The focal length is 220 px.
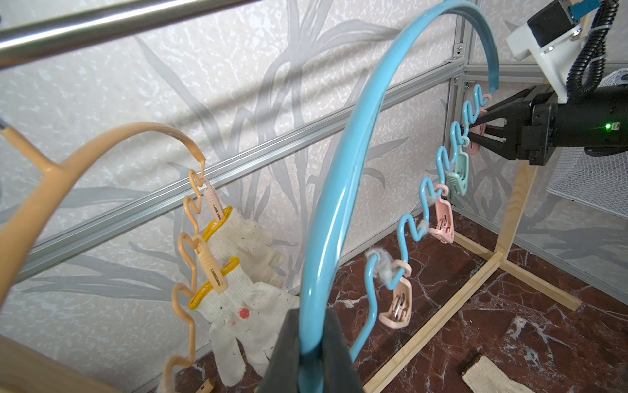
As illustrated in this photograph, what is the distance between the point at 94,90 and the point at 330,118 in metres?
0.376

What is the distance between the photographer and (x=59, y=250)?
33.1cm

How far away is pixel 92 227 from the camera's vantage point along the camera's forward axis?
34.0 cm

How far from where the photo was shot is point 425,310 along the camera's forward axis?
19.66 inches

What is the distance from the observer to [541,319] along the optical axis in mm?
437

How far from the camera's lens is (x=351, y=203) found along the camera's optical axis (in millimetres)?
69

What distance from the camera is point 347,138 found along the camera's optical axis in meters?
0.072

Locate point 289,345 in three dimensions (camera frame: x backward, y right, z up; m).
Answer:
(-0.072, -0.007, -0.046)

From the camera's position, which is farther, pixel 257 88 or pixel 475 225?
pixel 475 225

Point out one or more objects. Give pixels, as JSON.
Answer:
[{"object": "beige hanger", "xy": [102, 143]}, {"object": "blue hanger", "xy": [339, 203]}]

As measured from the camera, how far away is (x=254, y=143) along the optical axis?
432 mm

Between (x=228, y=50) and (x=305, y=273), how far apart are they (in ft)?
1.297

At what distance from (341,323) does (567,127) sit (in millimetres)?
498

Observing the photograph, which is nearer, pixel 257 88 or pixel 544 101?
pixel 544 101

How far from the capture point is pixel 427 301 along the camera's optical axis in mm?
515

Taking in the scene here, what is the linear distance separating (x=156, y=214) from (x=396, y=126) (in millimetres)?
568

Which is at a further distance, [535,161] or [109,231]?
[109,231]

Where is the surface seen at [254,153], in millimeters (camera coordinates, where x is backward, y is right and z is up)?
(-416, -109, 74)
